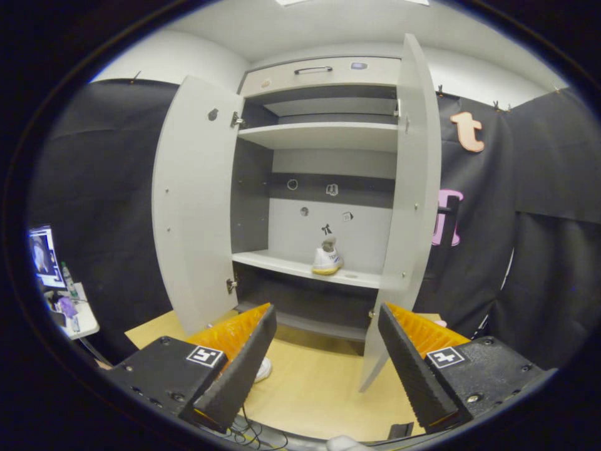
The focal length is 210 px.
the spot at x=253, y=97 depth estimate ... 50.7 centimetres
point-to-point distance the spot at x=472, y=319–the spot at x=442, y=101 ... 144.5 centimetres
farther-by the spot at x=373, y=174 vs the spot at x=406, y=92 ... 42.6 centimetres
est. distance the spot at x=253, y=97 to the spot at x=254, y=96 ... 0.4 centimetres
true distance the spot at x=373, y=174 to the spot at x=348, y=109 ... 29.3 centimetres
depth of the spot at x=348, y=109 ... 59.4 centimetres
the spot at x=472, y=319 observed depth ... 73.9 centimetres
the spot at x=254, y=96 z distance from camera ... 50.4 centimetres
